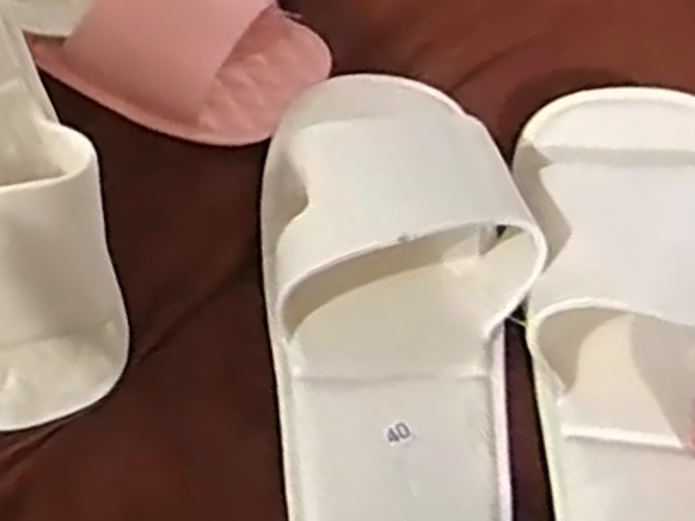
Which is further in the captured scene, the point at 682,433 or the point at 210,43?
the point at 210,43

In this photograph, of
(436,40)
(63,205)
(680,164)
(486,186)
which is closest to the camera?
(63,205)

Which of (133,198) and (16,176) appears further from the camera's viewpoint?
(133,198)

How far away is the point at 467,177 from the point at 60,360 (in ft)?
0.641

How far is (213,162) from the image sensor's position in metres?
0.491

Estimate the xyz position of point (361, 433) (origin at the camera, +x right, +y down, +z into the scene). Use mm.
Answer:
(5, 73, 420)

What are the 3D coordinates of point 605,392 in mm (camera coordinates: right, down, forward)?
(111, 58, 454)

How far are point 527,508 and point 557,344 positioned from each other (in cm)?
7.5

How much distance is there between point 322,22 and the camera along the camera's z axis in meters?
0.543

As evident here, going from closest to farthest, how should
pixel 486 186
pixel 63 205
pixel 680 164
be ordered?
1. pixel 63 205
2. pixel 486 186
3. pixel 680 164

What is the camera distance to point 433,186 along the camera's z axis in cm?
43.6

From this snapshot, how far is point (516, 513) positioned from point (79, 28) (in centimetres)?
30.9

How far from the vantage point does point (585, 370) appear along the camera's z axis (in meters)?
0.456

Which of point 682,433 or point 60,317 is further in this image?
point 682,433

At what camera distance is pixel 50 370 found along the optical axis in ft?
1.338

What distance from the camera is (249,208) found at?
1.591 feet

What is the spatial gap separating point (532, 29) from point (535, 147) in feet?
0.331

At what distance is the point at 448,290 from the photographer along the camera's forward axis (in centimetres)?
46.0

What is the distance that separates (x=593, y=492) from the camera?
0.434 meters

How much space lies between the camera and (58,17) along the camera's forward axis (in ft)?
1.579

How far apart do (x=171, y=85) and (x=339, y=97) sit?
3.40 inches

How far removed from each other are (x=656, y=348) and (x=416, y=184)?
13.0 centimetres

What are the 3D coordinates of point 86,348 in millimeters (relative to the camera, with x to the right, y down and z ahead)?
(-114, 38, 413)
